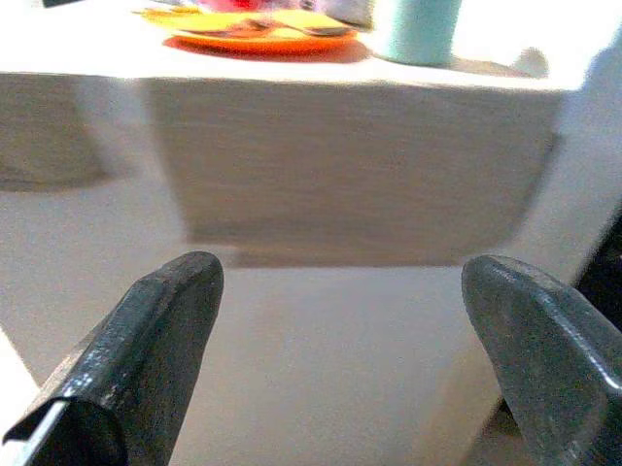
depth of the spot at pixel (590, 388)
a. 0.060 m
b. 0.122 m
a. 0.060 m
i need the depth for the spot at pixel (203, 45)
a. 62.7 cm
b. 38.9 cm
b. 38.9 cm
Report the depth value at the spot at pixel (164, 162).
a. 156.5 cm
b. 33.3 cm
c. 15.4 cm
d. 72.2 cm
b. 33.3 cm
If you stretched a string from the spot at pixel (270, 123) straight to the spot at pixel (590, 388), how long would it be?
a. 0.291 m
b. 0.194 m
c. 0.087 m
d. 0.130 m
a. 0.291 m
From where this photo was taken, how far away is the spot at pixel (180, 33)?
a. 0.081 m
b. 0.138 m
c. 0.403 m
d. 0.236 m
c. 0.403 m
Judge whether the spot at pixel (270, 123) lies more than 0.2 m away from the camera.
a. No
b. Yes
b. Yes
